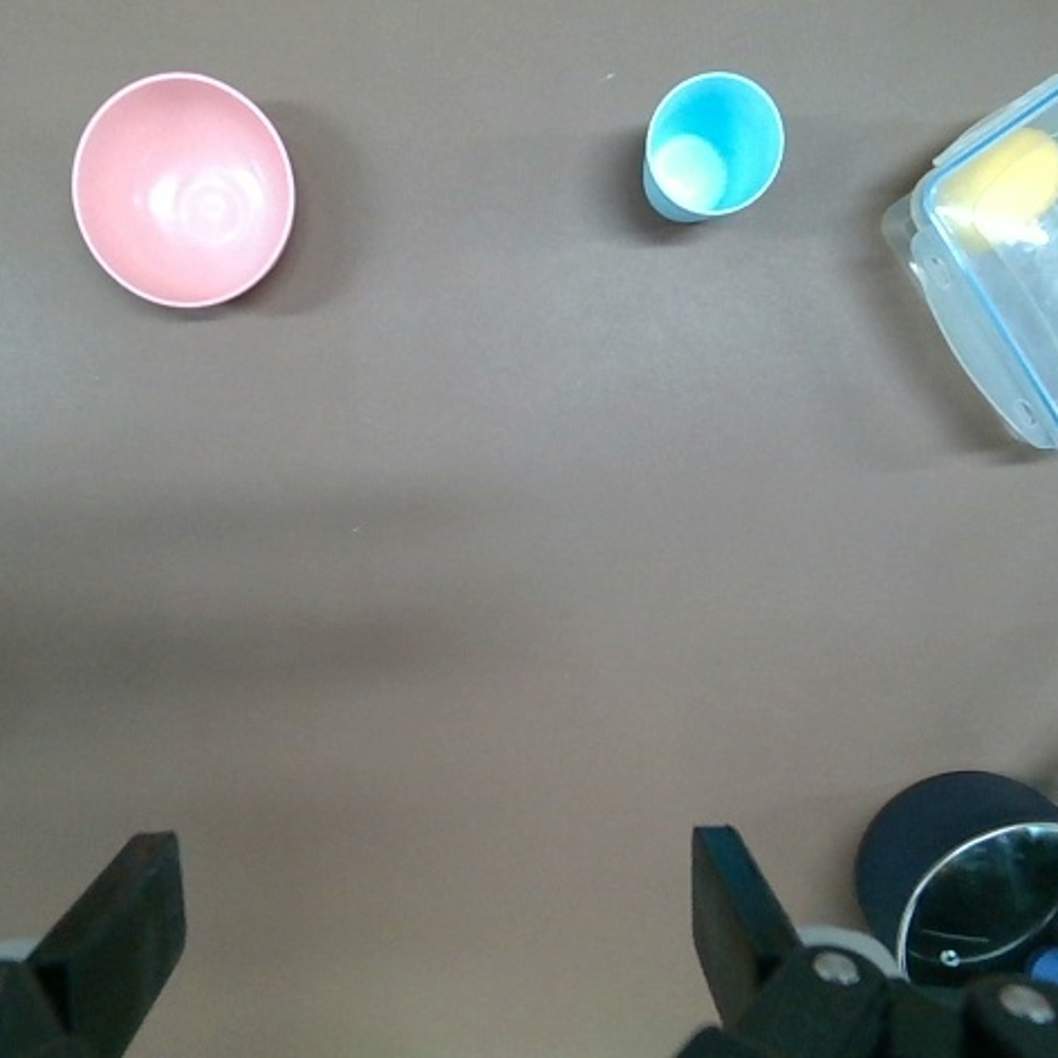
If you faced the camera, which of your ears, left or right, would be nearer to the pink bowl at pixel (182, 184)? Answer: Right
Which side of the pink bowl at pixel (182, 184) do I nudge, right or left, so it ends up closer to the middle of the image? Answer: Left
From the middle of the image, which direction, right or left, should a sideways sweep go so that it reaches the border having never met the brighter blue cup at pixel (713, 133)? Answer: Left
